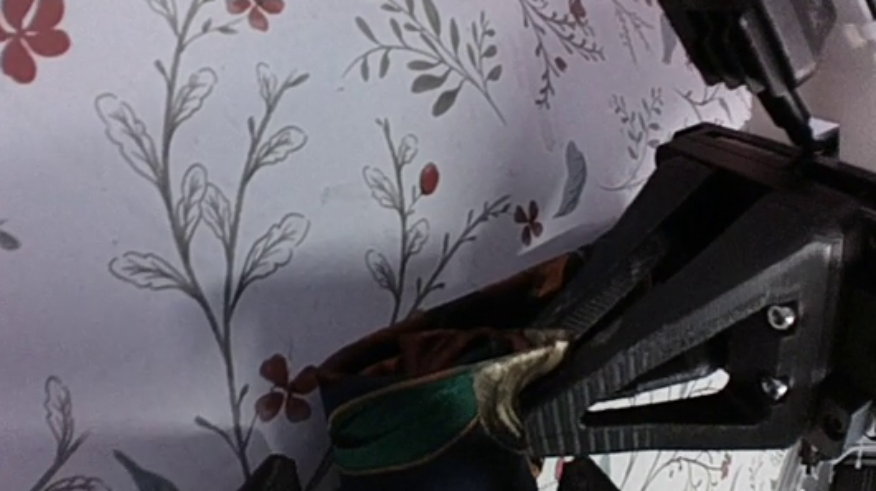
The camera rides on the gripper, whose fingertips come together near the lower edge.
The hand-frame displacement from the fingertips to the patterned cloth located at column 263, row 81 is 32 mm left, 63 mm up and 41 mm forward.
